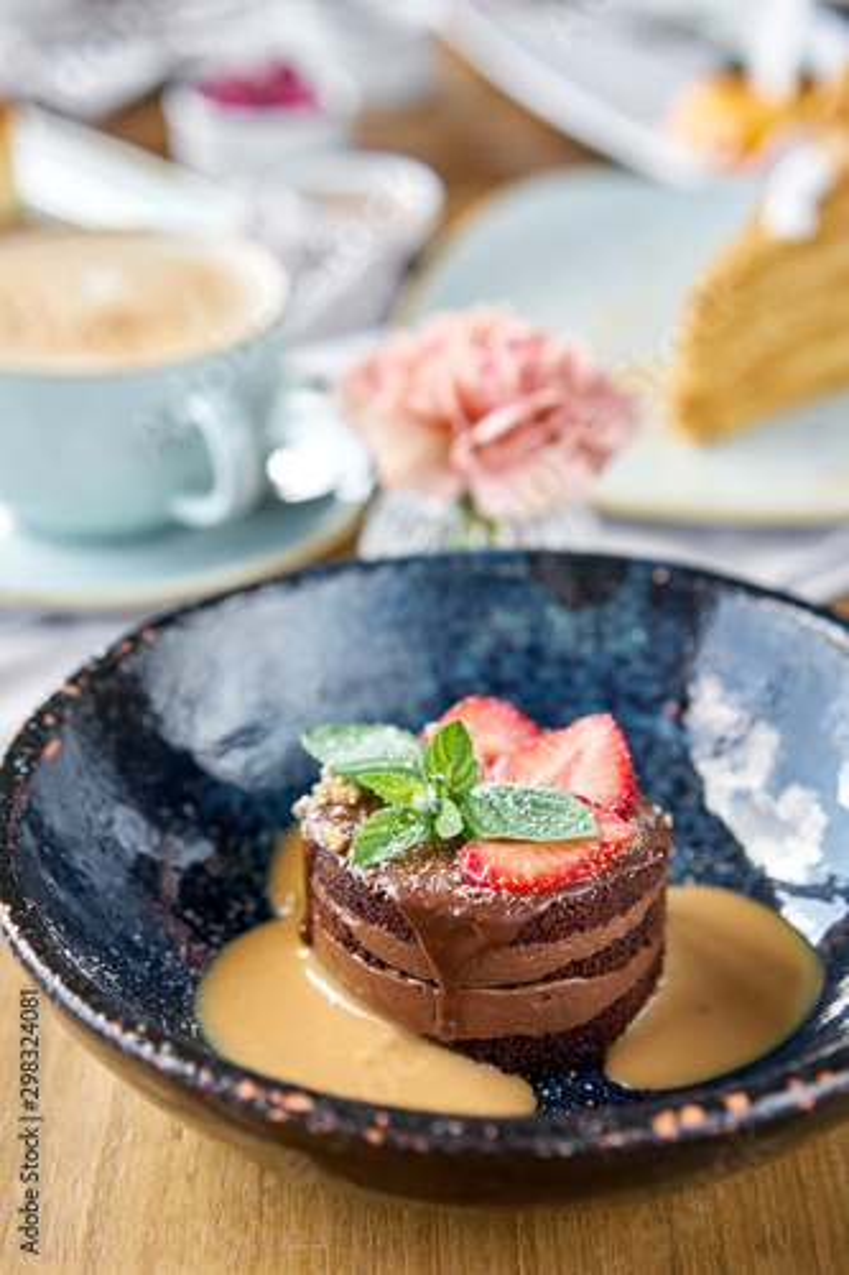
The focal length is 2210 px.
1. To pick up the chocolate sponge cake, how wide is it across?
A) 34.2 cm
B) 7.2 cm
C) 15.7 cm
B
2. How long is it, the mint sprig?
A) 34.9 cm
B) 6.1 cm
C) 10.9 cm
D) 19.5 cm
B
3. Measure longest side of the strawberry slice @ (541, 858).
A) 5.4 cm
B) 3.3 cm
B
